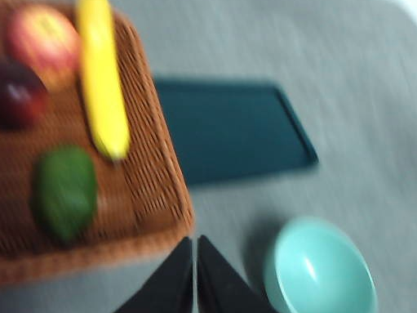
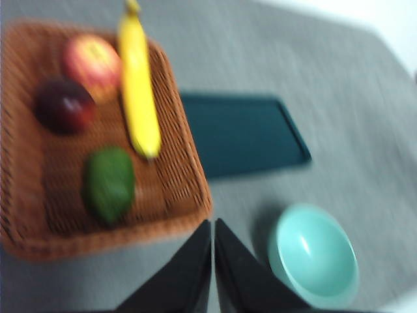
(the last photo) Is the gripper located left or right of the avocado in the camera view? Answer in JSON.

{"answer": "right"}

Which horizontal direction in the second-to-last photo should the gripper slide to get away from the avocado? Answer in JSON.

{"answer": "right"}

